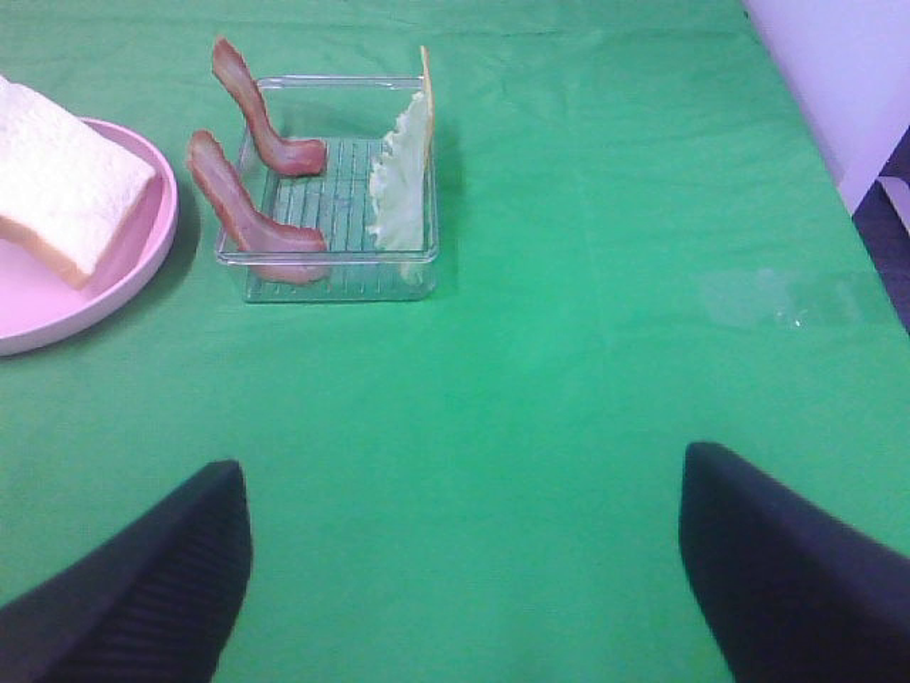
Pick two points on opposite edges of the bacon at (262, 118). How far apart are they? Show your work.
True size ≈ 10.4 cm
Edges: (212, 65), (314, 174)
Size in the image = sqrt((314 - 212)^2 + (174 - 65)^2) = 149 px
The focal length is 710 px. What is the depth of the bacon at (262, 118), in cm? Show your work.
Depth = focal length * true size / size in the image = 710 * 10.4 / 149 = 49.6 cm
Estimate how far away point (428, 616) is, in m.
0.339
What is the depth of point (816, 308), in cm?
47.2
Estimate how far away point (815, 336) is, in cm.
45.7
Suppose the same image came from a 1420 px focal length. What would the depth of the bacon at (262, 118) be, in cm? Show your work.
Depth = focal length * true size / size in the image = 1420 * 10.4 / 149 = 99.1 cm
